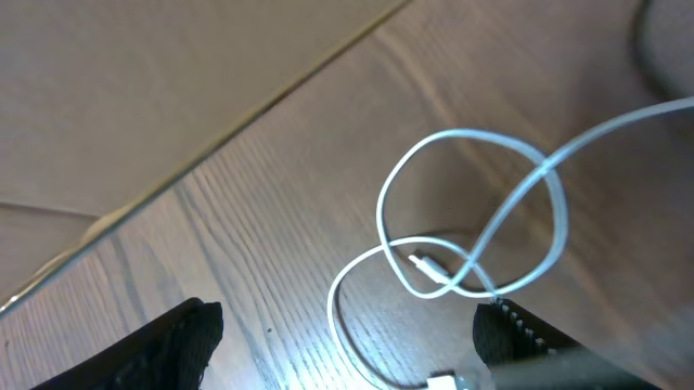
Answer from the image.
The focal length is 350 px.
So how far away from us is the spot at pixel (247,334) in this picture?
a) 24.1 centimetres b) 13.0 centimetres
a
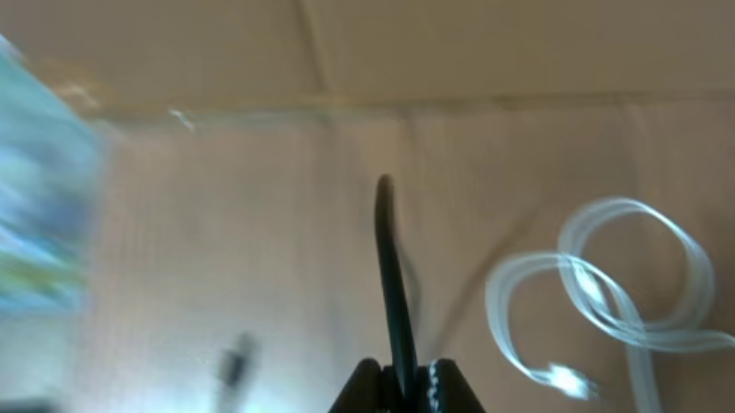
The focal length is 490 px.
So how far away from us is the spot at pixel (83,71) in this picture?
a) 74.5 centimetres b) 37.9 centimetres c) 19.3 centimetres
b
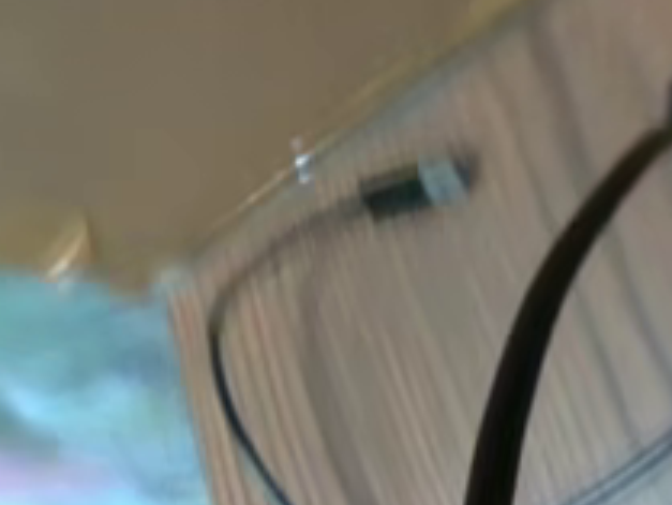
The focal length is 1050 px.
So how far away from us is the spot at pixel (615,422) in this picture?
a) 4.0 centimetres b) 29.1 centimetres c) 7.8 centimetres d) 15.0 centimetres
b
